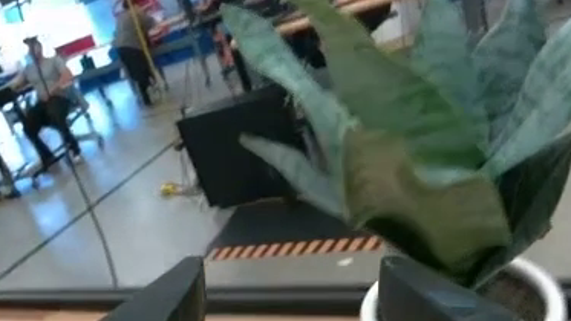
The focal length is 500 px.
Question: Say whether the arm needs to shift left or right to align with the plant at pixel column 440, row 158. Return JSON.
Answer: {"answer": "right"}

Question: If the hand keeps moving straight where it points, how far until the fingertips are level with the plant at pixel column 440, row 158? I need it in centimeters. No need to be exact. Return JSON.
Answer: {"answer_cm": 9}

